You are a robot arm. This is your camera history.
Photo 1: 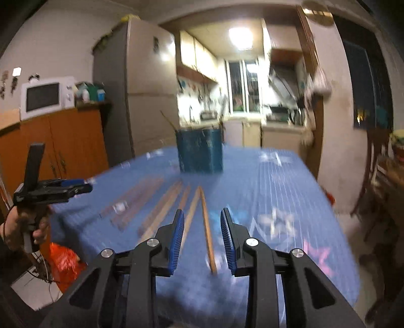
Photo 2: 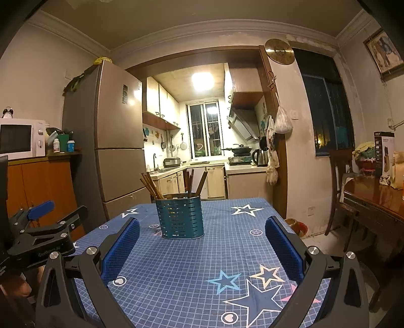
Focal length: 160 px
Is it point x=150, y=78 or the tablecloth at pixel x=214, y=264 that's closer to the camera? The tablecloth at pixel x=214, y=264.
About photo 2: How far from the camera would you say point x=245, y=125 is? ~84.2 inches.
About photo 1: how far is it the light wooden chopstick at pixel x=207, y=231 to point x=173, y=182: ~9.1 inches.
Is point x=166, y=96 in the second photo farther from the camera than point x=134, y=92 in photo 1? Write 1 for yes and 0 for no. 1
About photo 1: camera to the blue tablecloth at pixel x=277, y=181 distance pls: ~15.0 inches.
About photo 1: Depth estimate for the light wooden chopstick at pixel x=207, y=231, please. ~9.3 inches.
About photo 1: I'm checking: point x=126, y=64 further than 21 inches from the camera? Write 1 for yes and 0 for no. 1
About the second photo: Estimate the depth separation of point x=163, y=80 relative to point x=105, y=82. ~57.0 inches.
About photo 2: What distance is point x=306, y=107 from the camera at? ~47.2 inches.
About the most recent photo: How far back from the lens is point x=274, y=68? ~46.9 inches.
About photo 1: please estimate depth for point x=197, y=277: ~6.1 inches.
